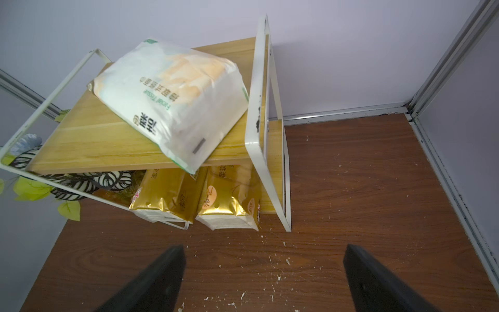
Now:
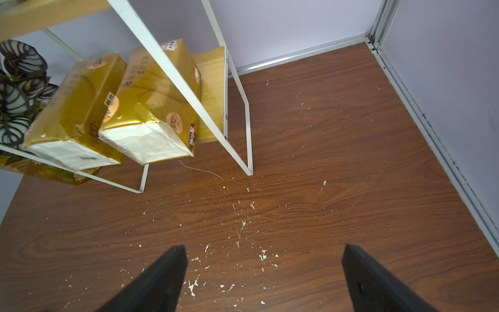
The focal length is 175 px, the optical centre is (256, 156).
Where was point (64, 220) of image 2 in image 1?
[116, 237]
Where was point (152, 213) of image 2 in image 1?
[194, 248]
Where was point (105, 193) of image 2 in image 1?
hidden
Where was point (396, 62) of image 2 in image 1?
[434, 137]
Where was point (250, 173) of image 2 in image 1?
[289, 228]
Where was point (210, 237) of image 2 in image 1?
[246, 285]
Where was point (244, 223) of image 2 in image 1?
[279, 277]
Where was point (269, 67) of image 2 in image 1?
[309, 123]
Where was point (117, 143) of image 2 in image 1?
[205, 220]
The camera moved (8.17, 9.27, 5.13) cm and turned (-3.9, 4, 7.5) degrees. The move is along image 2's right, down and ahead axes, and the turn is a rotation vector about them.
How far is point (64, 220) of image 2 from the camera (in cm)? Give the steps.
In image 1: (116, 237)
Lens distortion: small, but non-square pixels can throw off triangulation
Depth by eye ≈ 47.0 cm
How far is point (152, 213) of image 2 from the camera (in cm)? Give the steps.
In image 1: (194, 248)
Lens distortion: small, but non-square pixels can throw off triangulation
Depth by eye ≈ 42.6 cm
